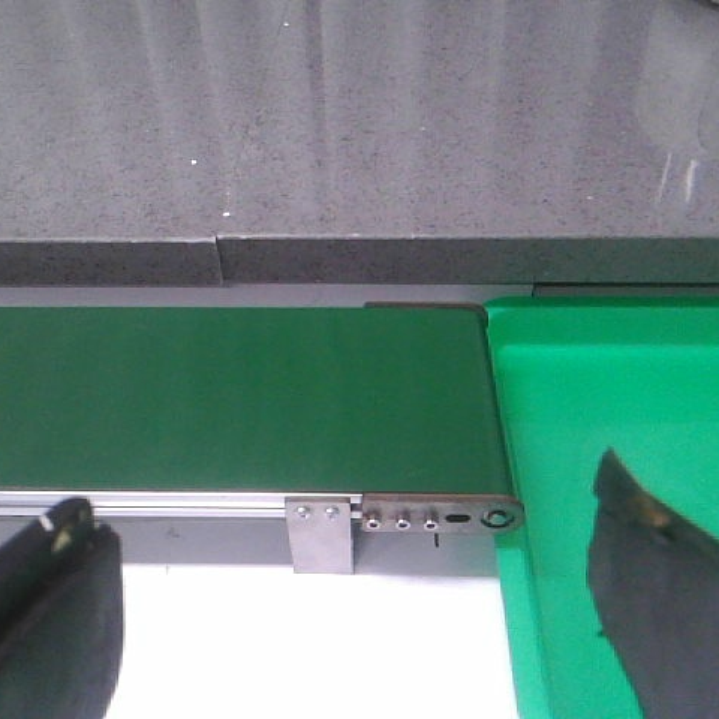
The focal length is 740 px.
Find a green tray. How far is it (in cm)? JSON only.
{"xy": [700, 388], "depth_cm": 51.4}
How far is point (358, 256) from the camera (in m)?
0.512
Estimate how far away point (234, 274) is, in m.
0.526
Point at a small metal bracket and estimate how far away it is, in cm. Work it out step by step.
Position in the image: (316, 520)
Edges: (289, 535), (351, 535)
Apparent size = 351 - 289 = 62 px
Actual size ≈ 3.3 cm
Distance = focal length · actual size / apparent size = 740 · 3.3 / 62 = 39.4 cm
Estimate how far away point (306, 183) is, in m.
0.557
